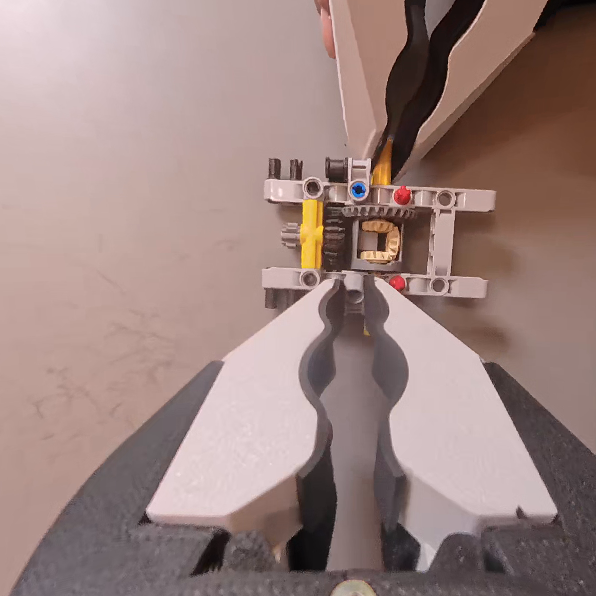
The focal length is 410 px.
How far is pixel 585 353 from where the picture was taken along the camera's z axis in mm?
175

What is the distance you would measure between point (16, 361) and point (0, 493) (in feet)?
0.164

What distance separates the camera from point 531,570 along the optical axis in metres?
0.051

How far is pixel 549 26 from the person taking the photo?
0.172 metres

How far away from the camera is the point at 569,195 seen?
0.570 ft

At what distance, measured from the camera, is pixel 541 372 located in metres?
0.175

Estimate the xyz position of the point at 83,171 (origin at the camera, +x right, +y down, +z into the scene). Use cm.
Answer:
(-7.5, -4.5, 16.8)

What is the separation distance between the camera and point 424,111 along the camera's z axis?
0.448 ft

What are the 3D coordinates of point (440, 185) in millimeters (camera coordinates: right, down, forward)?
(63, -48, 172)

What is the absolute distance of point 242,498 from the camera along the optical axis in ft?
0.218

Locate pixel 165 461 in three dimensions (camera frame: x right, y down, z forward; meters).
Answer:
(-0.022, 0.029, 0.075)

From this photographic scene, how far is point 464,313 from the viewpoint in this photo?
0.173 metres

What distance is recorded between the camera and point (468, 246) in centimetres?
17.3
